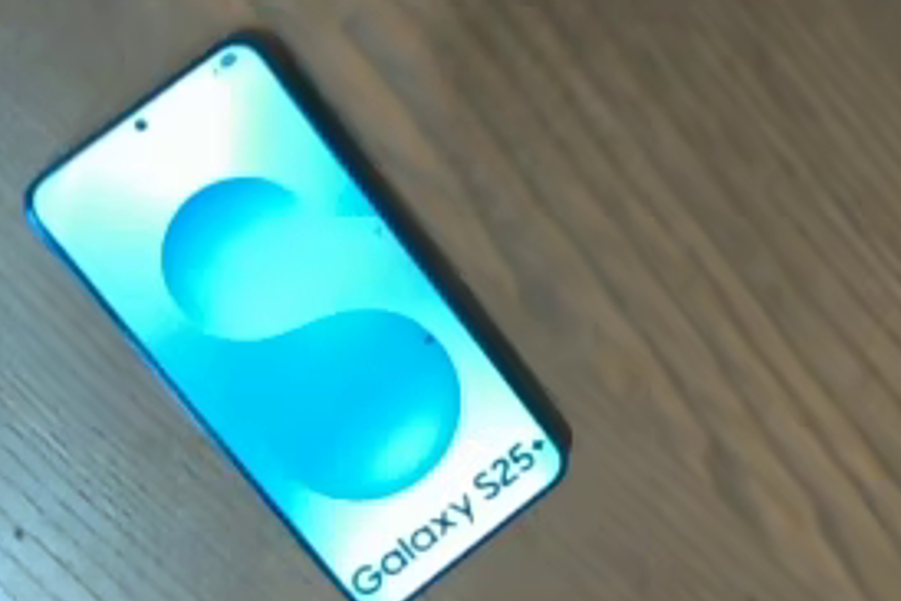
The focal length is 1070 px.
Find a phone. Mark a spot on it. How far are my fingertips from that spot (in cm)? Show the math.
Where the fingertips would meet: pixel (440, 556), depth ≈ 9.5 cm
Phone: pixel (225, 221), depth ≈ 28.5 cm
Forward = object depth - fingertip depth = 28.5 - 9.5 = 19.0 cm
Right of the fingertips ≈ -5.9 cm
Down from the fingertips ≈ -2.2 cm
Straight-line distance = sqrt(forward^2 + right^2 + down^2) = sqrt(19.0^2 + (-5.9)^2 + (-2.2)^2) = 20.0 cm
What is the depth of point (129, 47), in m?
0.28
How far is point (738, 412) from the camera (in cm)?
33.1
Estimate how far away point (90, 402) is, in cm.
28.9
